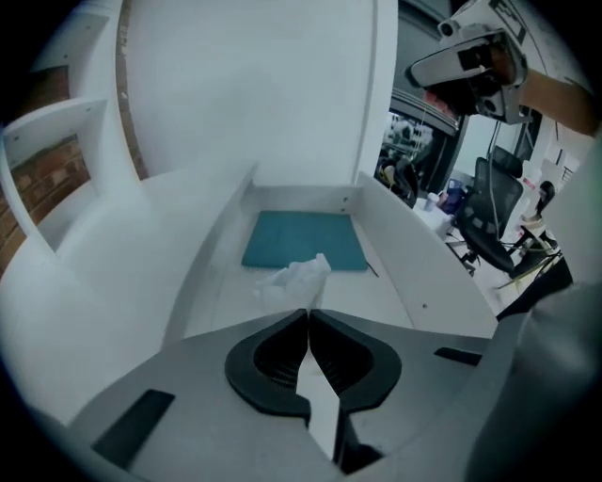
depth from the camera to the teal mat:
292 millimeters.
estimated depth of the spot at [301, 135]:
515 millimeters.
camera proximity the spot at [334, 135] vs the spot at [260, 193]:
The spot at [260, 193].
